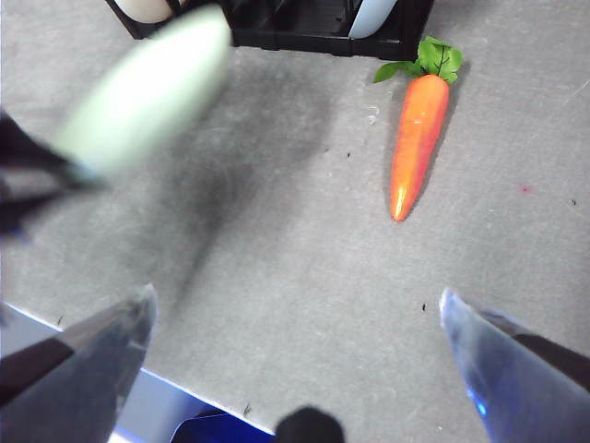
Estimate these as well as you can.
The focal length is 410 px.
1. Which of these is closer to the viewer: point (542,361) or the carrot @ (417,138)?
Point (542,361)
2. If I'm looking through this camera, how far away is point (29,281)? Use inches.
17.4 inches
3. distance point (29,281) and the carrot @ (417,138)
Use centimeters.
42.0 centimeters
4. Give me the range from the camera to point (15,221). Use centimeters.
26.7 centimeters
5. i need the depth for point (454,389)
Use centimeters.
30.1 centimeters
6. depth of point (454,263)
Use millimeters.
339 millimeters
